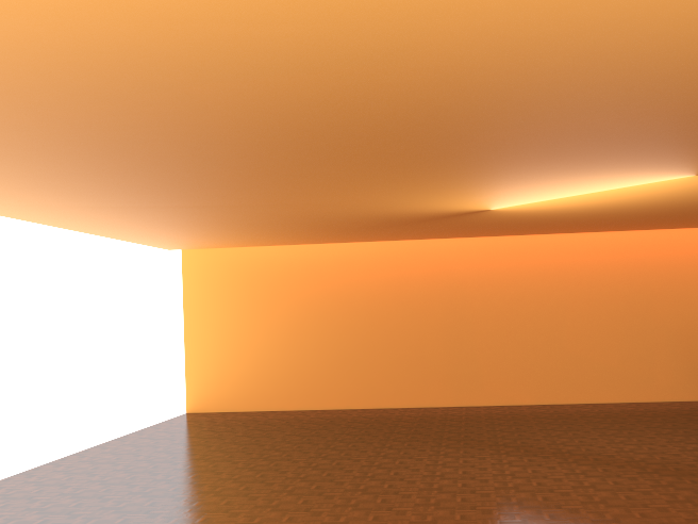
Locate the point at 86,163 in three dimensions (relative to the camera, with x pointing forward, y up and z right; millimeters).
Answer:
(4340, 446, -1192)

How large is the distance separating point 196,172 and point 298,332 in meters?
5.41

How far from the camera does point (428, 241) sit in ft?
32.3

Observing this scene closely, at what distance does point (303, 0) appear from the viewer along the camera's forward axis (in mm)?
2212

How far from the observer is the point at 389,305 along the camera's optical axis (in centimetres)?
985

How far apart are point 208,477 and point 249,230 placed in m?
2.56

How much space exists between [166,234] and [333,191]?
2.85 metres

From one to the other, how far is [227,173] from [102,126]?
125 centimetres

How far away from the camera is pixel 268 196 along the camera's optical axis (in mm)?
5708

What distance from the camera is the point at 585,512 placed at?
445 cm

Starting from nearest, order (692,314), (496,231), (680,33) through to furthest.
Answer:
(680,33) → (496,231) → (692,314)

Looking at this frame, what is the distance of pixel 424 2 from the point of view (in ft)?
7.38

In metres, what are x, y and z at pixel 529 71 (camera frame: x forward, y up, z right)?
(2.93, 0.59, 0.56)

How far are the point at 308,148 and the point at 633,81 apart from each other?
1.53 meters

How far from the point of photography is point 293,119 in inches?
139

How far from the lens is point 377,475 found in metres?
5.72

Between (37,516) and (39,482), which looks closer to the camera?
(37,516)

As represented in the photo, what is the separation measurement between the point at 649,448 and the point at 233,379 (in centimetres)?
491

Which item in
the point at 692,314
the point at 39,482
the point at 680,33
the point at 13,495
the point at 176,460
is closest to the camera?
the point at 680,33

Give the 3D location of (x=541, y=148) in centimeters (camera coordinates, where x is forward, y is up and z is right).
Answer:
(432, 52, 88)

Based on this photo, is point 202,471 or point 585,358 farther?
point 585,358

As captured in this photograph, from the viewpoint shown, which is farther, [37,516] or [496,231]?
[496,231]

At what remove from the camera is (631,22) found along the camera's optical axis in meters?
2.45
